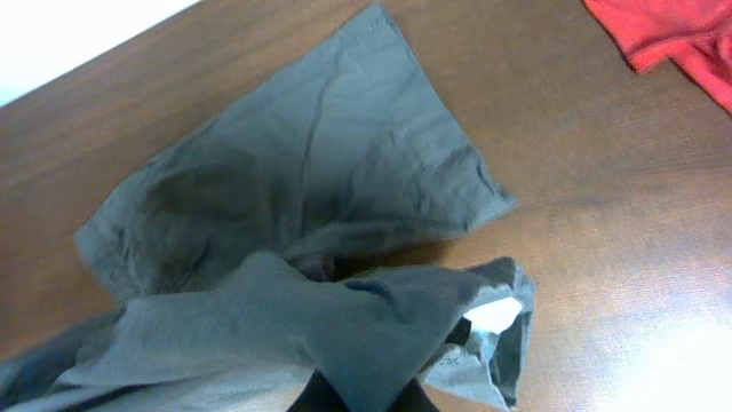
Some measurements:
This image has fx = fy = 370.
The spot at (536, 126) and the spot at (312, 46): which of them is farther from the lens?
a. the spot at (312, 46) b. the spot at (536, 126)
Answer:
a
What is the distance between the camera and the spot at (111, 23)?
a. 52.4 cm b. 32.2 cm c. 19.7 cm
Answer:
a
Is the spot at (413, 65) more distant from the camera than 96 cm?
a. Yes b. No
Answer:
b
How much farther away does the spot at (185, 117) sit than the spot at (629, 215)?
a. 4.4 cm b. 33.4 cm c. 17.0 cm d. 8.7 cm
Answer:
c
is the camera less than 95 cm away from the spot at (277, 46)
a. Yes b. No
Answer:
a
